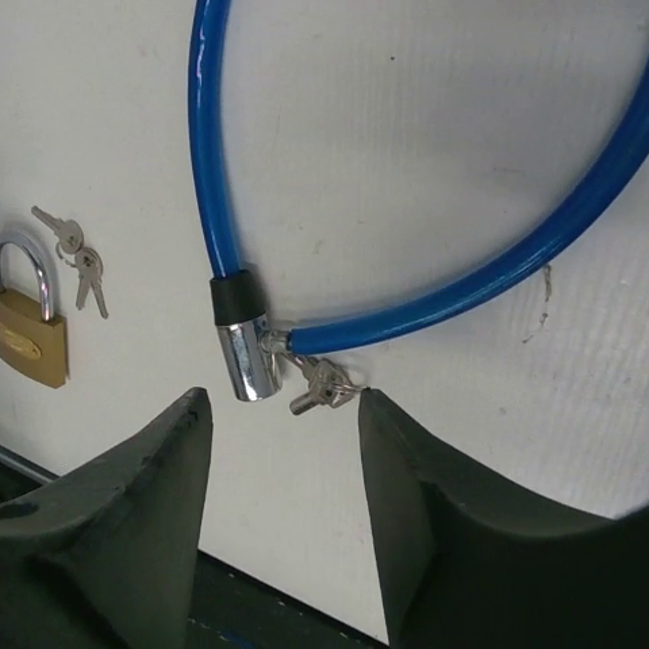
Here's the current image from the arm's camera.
Where should a robot be, right or left of the padlock at 26,325, to pull it away from the side edge of the picture it's nearest?
[A] left
[B] right
Answer: [B] right
Would the silver key at 65,229 be left of centre in a horizontally flipped copy of this image?
[A] yes
[B] no
Answer: [B] no
